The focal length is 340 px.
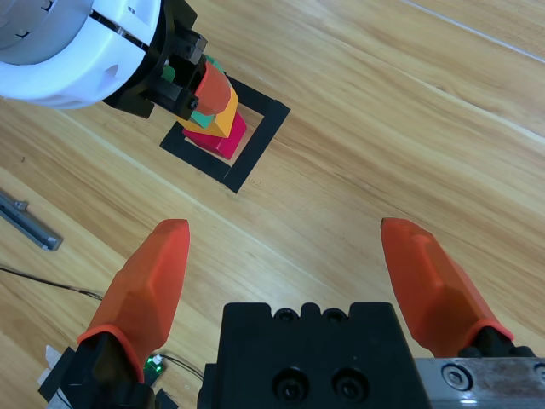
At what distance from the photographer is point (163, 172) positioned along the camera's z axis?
352mm

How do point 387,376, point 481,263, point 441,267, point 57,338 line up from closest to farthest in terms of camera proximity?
point 387,376, point 441,267, point 481,263, point 57,338

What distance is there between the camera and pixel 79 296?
34.9 centimetres

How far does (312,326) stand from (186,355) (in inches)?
11.35

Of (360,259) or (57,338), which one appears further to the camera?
(57,338)

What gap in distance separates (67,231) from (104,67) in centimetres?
29.6

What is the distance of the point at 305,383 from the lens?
0.067 metres

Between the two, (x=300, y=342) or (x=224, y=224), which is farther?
(x=224, y=224)

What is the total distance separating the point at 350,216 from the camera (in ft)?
1.042

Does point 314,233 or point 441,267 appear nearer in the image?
point 441,267

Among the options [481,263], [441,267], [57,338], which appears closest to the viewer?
[441,267]

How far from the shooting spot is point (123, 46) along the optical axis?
4.81 inches

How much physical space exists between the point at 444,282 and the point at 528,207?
26.6cm

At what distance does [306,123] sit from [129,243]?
0.221 m

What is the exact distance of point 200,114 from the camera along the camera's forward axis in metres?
0.244

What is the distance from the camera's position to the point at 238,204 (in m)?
0.335

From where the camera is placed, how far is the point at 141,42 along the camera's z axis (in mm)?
130

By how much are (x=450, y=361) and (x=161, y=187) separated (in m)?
0.324

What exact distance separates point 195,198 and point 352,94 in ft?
0.623

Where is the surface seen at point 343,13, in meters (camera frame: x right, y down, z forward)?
(0.074, -0.206, 0.344)

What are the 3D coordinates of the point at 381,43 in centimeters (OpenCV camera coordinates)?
(11.0, -17.0, 33.4)

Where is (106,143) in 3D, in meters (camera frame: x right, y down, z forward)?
(-0.183, -0.075, 0.367)

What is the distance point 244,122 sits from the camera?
0.345 m
